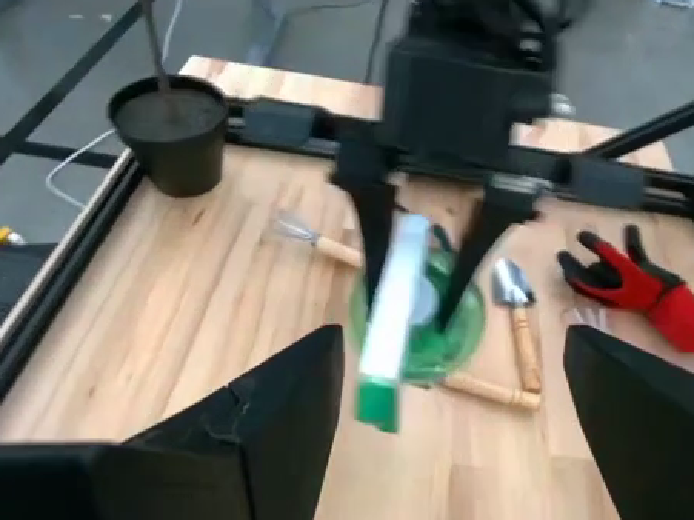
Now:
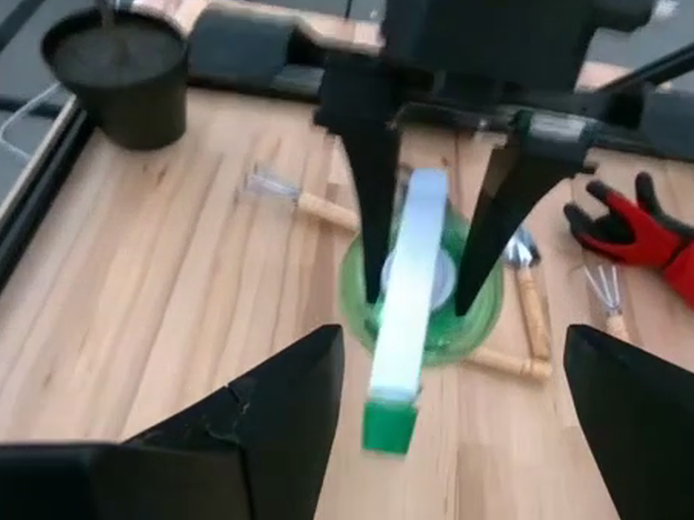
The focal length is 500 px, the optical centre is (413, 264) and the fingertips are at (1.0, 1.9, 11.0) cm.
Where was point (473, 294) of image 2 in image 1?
[449, 311]
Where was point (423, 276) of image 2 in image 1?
[404, 295]
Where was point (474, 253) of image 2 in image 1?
[456, 284]
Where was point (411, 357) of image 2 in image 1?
[399, 354]
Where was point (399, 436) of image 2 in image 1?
[386, 409]
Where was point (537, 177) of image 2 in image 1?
[493, 223]
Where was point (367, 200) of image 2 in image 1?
[367, 241]
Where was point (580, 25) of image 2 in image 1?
[502, 118]
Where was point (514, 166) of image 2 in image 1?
[479, 214]
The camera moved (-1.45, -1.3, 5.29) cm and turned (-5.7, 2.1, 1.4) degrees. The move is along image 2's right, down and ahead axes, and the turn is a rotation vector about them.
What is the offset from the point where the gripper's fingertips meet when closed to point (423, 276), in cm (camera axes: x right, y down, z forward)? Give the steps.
Match in image 1: (404, 295)
Lens distortion: small
With the camera's turn undone = (404, 295) rotated by (5.7, -2.1, -1.4) degrees = (386, 246)
Parallax in x = 386 - 423 = -37 px
Pixels from centre = 386 - 413 = -27 px
Depth = (focal length · move right - pixels from centre · move ahead) / parallax = (500 · (-1.45) - (-27) · 5.29) / (-37) = (-725 - (-142.83)) / (-37) = -582.17 / (-37) = 15.7 cm
Right of the camera = (x - centre x) · depth / focal length = (423 - 413) · 15.7 / 500 = 0.3 cm
Down from the camera = (y - centre y) · depth / focal length = (276 - 264) · 15.7 / 500 = 0.4 cm
From the fingertips = (right, down, depth) - fingertips = (0.3, 0.4, 15.7) - (1.0, 1.9, 11.0) = (-0.7, -1.5, 4.7) cm
Between the fingers? no
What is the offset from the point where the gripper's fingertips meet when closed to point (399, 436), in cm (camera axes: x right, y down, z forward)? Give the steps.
Match in image 1: (386, 409)
Lens distortion: small
With the camera's turn undone = (386, 409) rotated by (5.7, -2.1, -1.4) degrees = (371, 358)
Parallax in y = 358 - 436 = -78 px
Pixels from centre = 358 - 264 = 94 px
Depth = (focal length · move down - pixels from centre · move ahead) / parallax = (500 · (-1.3) - 94 · 5.29) / (-78) = (-650 - 497.26) / (-78) = -1147.26 / (-78) = 14.7 cm
Right of the camera = (x - centre x) · depth / focal length = (399 - 413) · 14.7 / 500 = -0.4 cm
Down from the camera = (y - centre y) · depth / focal length = (436 - 264) · 14.7 / 500 = 5.1 cm
From the fingertips = (right, down, depth) - fingertips = (-0.4, 5.1, 14.7) - (1.0, 1.9, 11.0) = (-1.4, 3.2, 3.7) cm
Between the fingers? no
